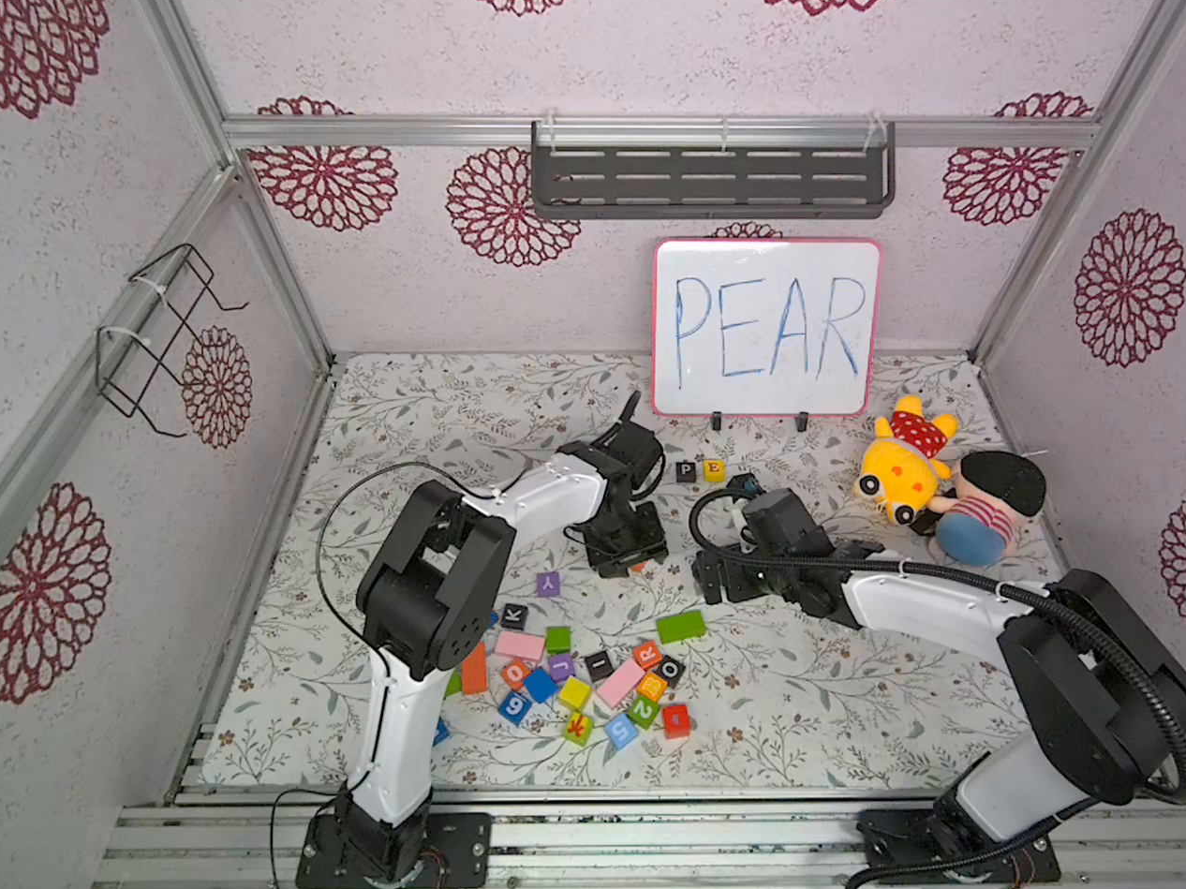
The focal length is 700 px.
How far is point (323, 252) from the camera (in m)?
1.111
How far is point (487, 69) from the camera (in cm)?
90.1
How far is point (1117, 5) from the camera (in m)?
0.846
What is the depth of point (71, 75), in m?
0.709
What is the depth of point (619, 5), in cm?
84.3
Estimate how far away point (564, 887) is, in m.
0.741
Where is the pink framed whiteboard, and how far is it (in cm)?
(743, 327), 108.6 cm
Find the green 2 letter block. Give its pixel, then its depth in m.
(643, 711), 0.839 m
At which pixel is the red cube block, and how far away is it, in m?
(677, 721), 0.821 m
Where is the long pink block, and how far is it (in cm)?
(624, 678), 87.0 cm
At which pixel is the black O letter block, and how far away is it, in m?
(670, 668), 0.872 m
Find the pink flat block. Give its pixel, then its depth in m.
(526, 644), 0.894 m
